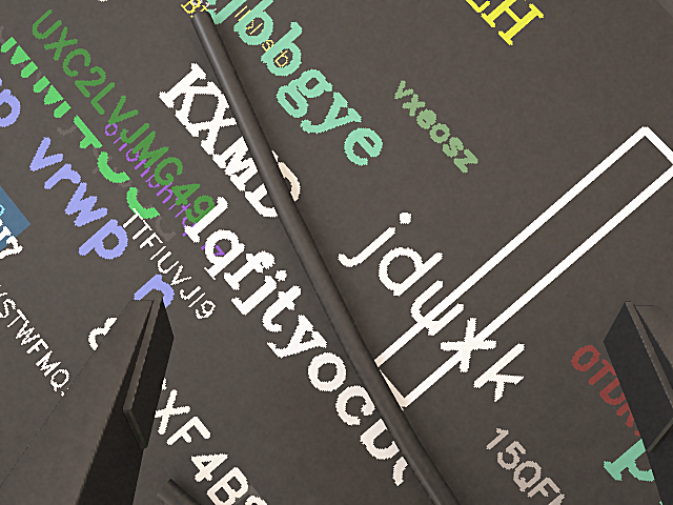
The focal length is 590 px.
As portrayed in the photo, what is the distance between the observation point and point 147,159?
0.166 metres

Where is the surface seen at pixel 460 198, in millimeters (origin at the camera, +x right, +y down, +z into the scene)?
(33, -14, 157)

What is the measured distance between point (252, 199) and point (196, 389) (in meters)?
0.054

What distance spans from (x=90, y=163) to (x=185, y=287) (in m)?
0.045

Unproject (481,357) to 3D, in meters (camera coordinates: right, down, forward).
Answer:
(0.038, 0.027, 0.154)

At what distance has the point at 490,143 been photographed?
0.516 feet

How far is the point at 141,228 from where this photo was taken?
165mm

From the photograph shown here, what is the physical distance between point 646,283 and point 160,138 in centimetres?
13.6

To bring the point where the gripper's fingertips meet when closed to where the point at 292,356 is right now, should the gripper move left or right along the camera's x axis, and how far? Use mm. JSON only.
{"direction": "left", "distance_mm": 24}

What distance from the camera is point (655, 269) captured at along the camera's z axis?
0.495 ft

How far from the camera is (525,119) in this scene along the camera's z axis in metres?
0.157

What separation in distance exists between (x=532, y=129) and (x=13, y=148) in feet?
0.479

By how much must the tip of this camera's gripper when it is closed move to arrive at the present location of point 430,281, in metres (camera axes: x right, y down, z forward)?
(0.012, -0.008, 0.022)

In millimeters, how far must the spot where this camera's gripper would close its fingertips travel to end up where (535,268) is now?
45

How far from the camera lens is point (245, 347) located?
160 mm

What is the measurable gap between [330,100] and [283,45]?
0.068 feet

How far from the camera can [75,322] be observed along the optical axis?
0.165m

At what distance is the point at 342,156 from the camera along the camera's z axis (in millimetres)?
161

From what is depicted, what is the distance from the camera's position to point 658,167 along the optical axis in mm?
153

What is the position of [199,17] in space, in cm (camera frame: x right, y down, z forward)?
(-3.8, -6.4, 16.2)

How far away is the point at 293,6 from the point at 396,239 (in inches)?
2.81
